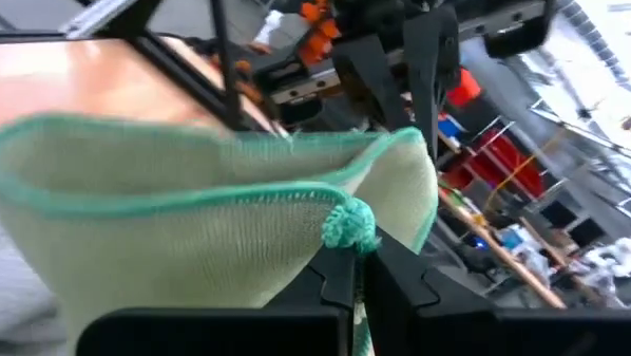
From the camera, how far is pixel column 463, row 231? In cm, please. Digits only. 245.9
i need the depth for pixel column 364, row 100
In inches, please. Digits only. 8.0
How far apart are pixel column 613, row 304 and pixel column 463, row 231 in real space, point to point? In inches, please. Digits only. 75.8
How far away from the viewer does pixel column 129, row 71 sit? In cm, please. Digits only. 51.4
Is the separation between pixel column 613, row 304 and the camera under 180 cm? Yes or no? No.
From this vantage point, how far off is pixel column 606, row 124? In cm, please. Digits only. 395.5
